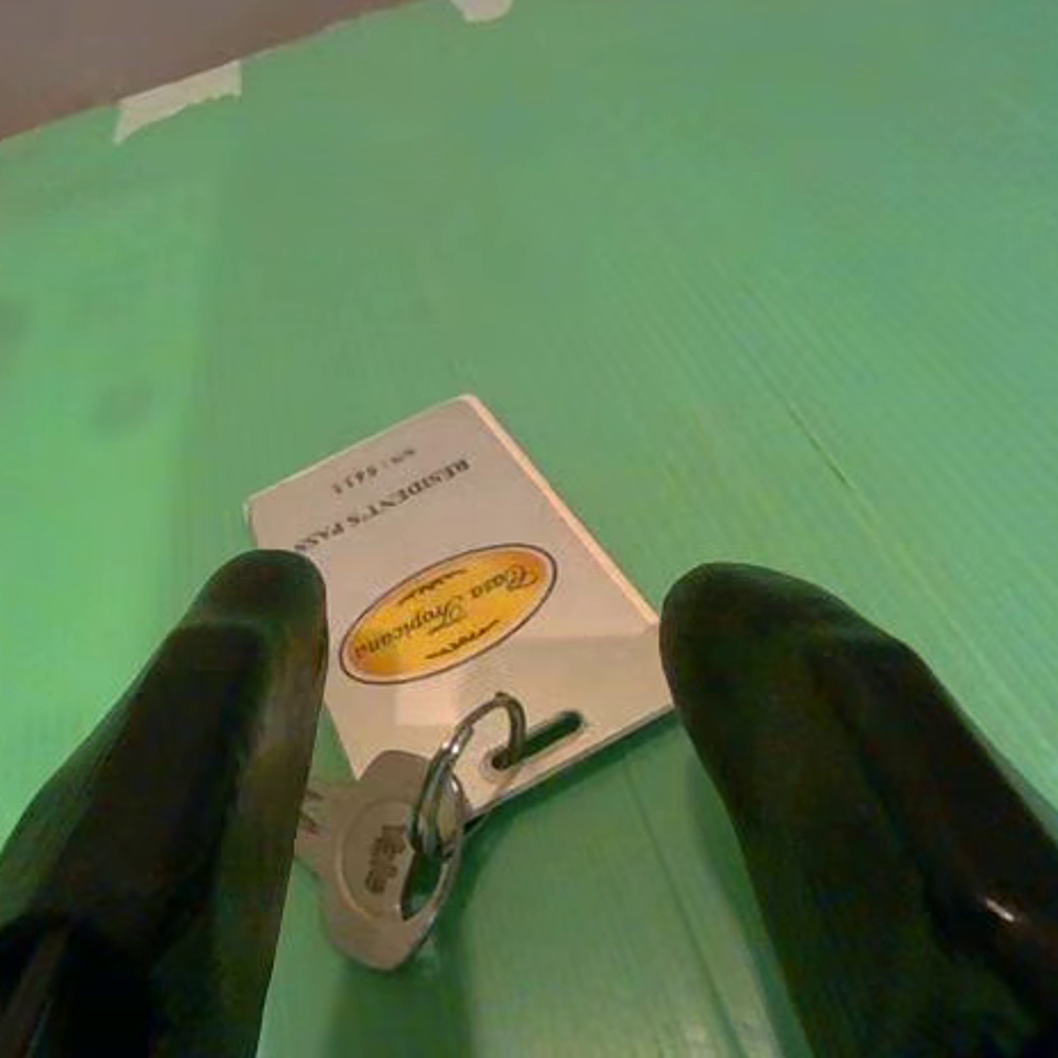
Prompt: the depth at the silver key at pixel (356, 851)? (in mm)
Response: 131

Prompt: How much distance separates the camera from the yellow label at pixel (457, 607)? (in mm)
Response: 161

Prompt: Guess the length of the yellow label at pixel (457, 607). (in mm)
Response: 40

